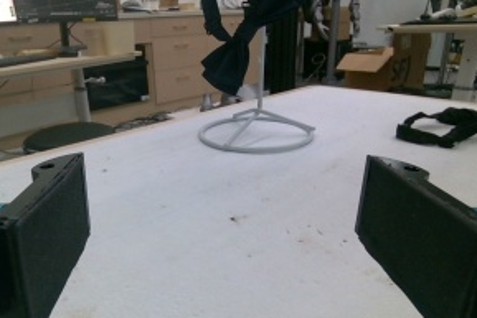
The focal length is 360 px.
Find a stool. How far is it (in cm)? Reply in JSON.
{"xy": [60, 135], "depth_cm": 121.7}
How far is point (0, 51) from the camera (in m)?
2.243
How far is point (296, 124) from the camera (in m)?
0.450
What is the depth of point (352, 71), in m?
2.178
